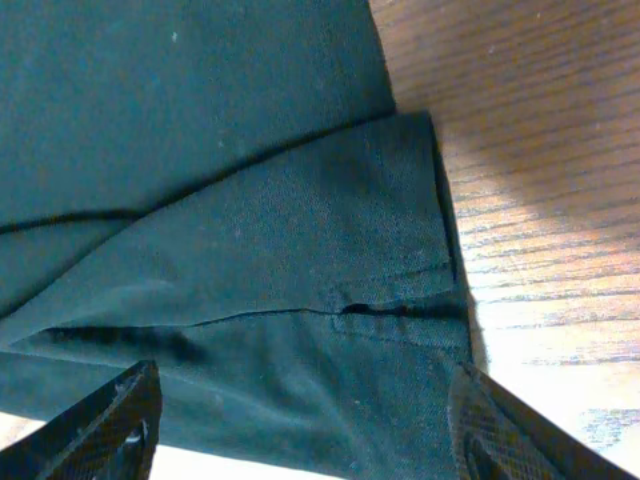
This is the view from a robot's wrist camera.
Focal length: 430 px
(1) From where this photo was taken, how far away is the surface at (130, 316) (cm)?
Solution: Somewhere near 21.5 cm.
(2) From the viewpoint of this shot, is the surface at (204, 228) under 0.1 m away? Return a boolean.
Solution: false
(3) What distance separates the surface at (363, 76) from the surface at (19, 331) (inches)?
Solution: Estimated: 9.1 in.
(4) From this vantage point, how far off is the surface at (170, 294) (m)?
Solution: About 0.202 m from the camera.
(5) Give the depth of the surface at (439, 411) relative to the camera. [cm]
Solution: Around 16.9 cm.
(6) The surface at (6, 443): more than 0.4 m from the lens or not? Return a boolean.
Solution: false
